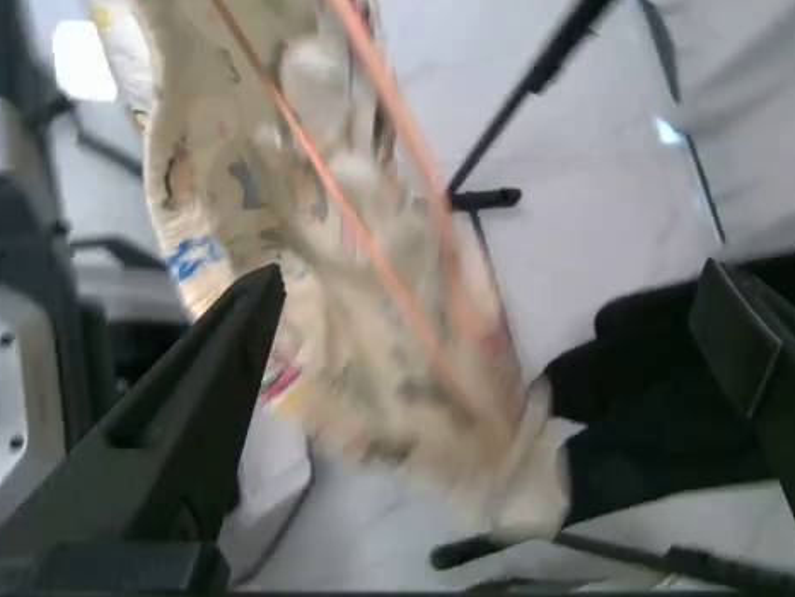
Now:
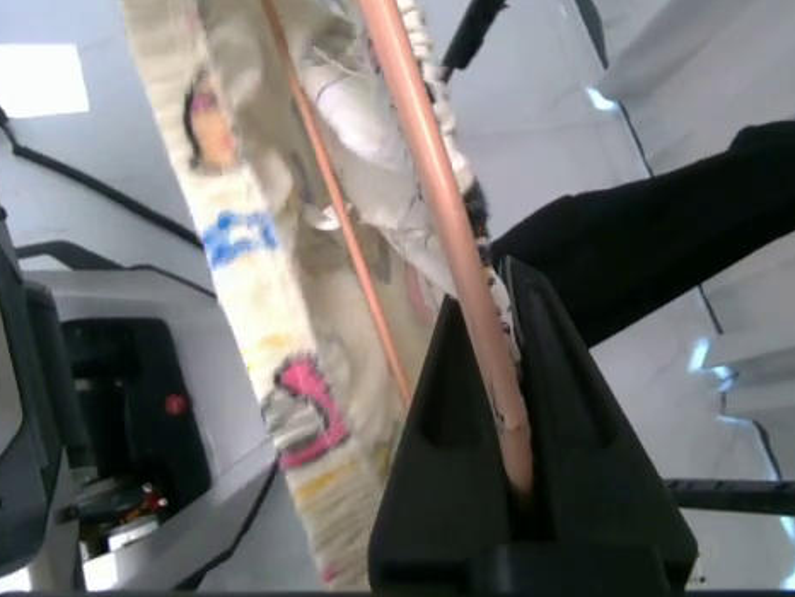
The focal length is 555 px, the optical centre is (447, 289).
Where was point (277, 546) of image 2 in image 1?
[297, 567]
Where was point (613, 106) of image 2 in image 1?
[680, 139]
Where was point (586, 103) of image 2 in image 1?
[652, 133]
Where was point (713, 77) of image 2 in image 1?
[793, 119]
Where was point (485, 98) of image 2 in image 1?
[549, 120]
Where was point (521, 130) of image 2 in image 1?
[583, 157]
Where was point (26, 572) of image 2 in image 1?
out of view
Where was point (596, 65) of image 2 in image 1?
[666, 95]
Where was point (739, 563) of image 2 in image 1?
out of view
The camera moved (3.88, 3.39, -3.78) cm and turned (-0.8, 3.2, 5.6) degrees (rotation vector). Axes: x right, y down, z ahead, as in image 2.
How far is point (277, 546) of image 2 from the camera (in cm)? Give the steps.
Same point in image 1: (297, 567)
Lens distortion: small
Corrected for the turn = (297, 567) rotated by (0.8, -3.2, -5.6) degrees = (292, 576)
Shift in y = 576 - 546 = 30 px
Pixels from centre = 576 - 289 = 287 px
Depth = (focal length · move down - pixels from centre · move ahead) / shift = (555 · 3.39 - 287 · (-3.78)) / 30 = (1881.45 - (-1084.86)) / 30 = 2966.31 / 30 = 98.9 cm
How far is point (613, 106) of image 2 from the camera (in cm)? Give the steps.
Same point in image 1: (680, 139)
Lens distortion: small
Corrected for the turn = (680, 139) rotated by (0.8, -3.2, -5.6) degrees = (630, 114)
Shift in x = 630 - 613 = 17 px
Pixels from centre = 630 - 447 = 183 px
Depth = (focal length · move right - pixels from centre · move ahead) / shift = (555 · 3.88 - 183 · (-3.78)) / 17 = (2153.4 - (-691.74)) / 17 = 2845.14 / 17 = 167.4 cm
